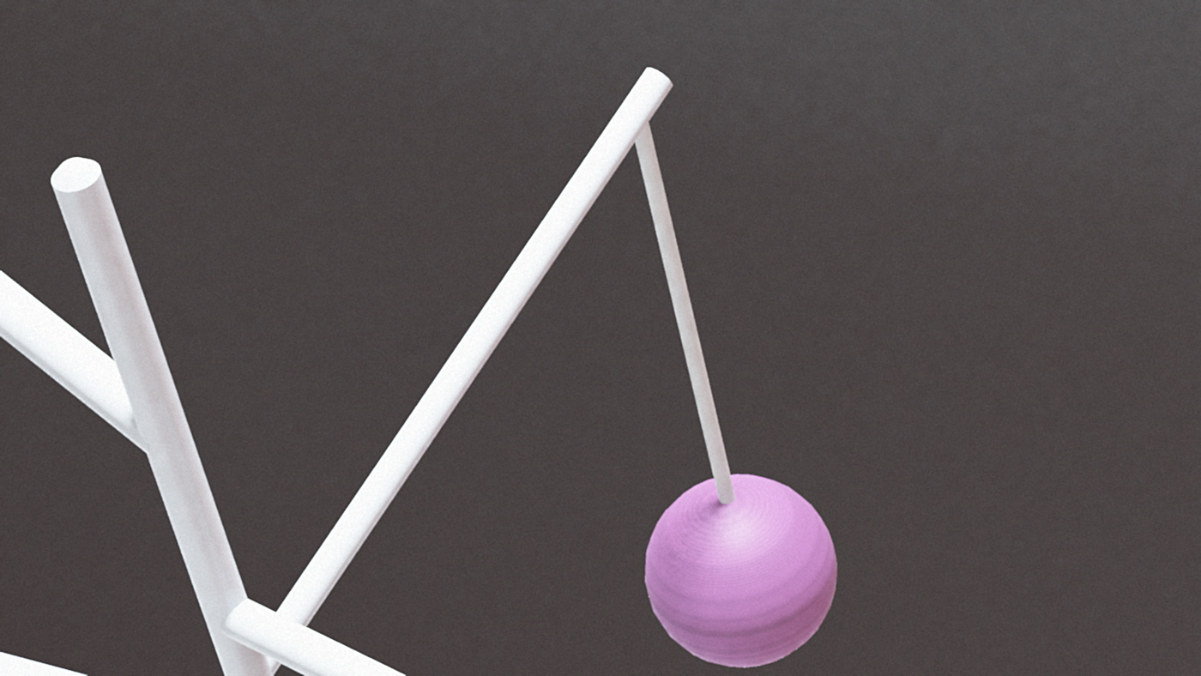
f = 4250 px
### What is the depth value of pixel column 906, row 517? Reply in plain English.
1.46 metres from the camera.

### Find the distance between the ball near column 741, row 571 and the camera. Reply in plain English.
The camera is 0.93 metres from the ball near column 741, row 571.

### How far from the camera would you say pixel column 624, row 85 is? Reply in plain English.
Looks like 1.38 metres.

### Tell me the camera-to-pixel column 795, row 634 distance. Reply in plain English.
About 0.94 metres.

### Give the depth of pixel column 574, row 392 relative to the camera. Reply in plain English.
I'd say 1.50 metres.

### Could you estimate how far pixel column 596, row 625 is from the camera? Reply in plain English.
Somewhere near 1.59 metres.

